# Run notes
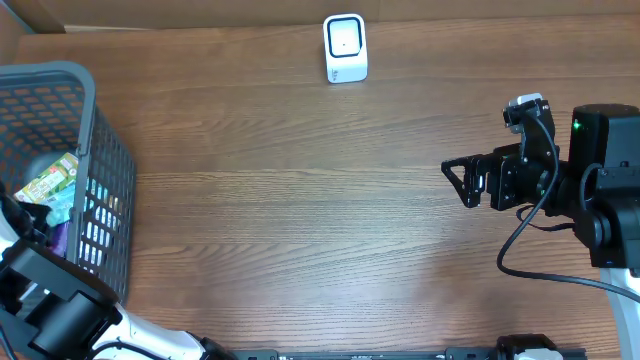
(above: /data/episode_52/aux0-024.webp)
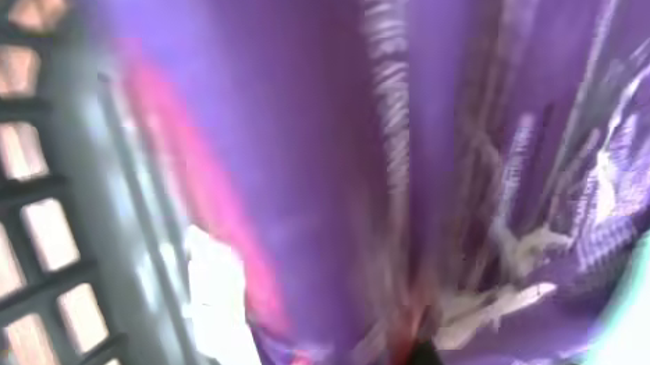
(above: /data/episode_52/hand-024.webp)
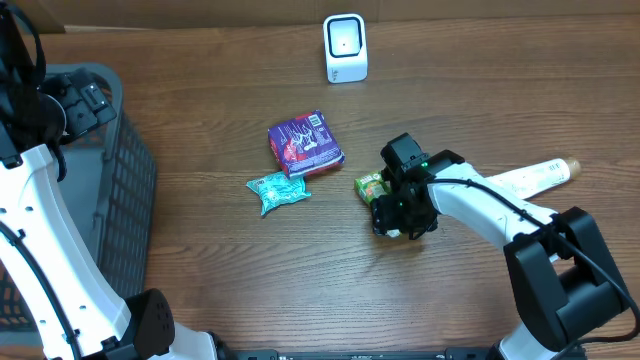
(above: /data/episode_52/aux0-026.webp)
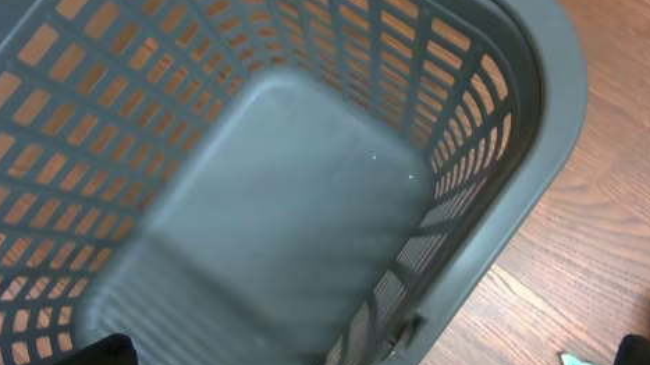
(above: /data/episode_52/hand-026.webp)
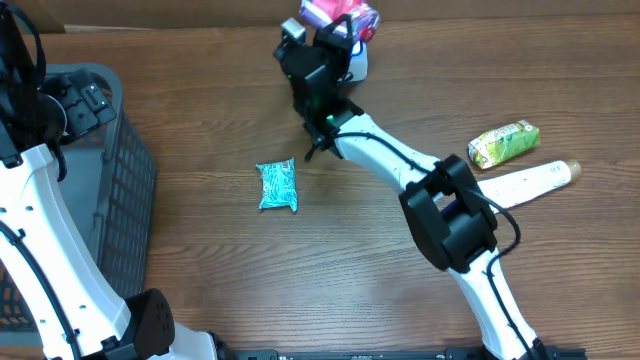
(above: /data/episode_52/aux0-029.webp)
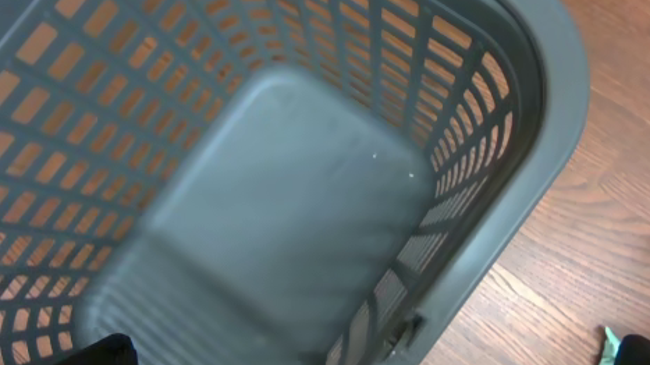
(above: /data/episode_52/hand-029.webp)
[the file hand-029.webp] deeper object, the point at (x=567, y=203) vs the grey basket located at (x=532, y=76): point at (x=567, y=203)
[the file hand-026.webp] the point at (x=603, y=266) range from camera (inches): 16.7
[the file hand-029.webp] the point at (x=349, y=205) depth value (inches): 18.0
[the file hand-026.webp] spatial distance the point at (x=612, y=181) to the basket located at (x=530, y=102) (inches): 12.0
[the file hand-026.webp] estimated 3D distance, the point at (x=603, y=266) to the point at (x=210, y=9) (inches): 17.0
